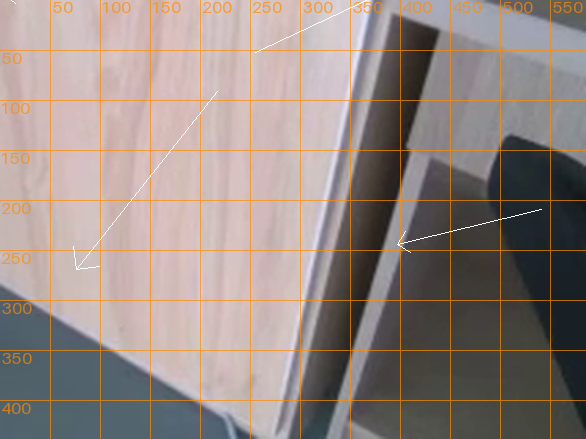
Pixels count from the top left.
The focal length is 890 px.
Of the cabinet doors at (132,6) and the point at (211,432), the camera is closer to the cabinet doors at (132,6).
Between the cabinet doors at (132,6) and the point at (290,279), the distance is 28 centimetres.
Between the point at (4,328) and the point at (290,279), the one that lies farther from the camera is the point at (4,328).
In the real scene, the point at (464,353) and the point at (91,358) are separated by 43 centimetres, point to point.
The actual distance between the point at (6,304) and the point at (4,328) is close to 4 centimetres.
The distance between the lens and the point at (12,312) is 110 centimetres.
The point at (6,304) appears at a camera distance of 110 centimetres.
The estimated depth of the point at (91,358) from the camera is 108 centimetres.
